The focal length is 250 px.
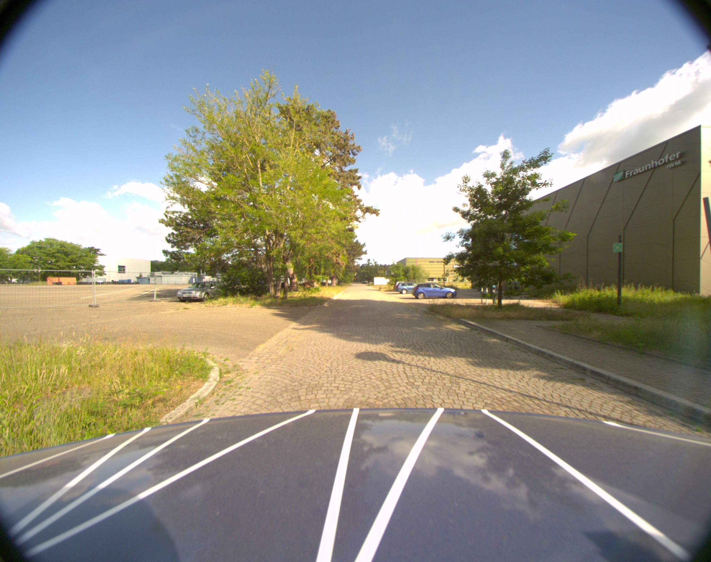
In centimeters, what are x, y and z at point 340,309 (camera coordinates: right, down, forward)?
(-100, 152, 1492)

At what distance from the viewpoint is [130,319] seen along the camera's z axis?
10586mm

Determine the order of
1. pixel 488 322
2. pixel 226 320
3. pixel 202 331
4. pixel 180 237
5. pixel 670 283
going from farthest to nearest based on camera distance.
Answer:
pixel 180 237 > pixel 670 283 > pixel 226 320 > pixel 488 322 > pixel 202 331

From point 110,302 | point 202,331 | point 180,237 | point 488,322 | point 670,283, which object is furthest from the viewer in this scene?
point 180,237

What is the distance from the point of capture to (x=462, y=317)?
10.1 m

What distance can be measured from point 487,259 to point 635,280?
13512mm

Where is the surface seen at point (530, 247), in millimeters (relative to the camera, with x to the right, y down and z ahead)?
(7086, -1495, 10189)

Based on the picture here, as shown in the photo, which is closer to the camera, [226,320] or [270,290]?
[226,320]

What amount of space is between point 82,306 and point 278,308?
12.1 metres

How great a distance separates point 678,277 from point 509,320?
46.8 feet

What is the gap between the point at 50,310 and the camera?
12.9 metres

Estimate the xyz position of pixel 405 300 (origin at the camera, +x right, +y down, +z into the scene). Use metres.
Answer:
(4.50, 1.50, 22.90)

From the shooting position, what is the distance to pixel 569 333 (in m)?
7.15

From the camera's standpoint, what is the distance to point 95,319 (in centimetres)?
1052

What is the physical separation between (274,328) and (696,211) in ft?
75.9

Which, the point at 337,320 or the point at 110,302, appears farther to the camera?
the point at 110,302

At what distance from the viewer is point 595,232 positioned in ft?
65.4

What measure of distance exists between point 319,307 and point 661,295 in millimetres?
18927

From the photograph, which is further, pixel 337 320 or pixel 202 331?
pixel 337 320

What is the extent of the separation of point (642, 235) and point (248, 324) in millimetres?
24646

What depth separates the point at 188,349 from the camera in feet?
20.2

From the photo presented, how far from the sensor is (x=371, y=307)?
51.0 ft

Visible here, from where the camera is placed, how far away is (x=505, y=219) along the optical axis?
1137 cm
